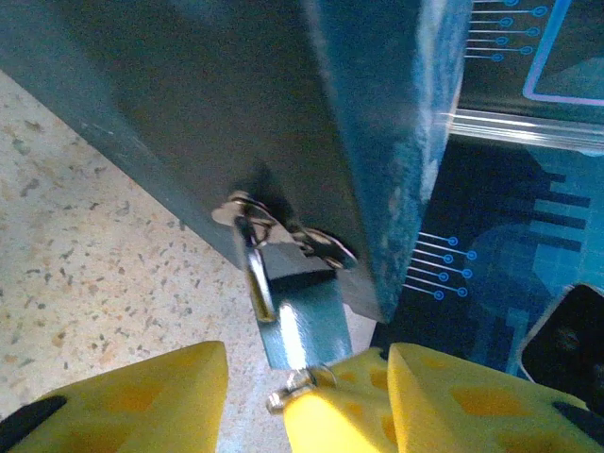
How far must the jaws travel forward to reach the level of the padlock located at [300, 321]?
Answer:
around 0.3 in
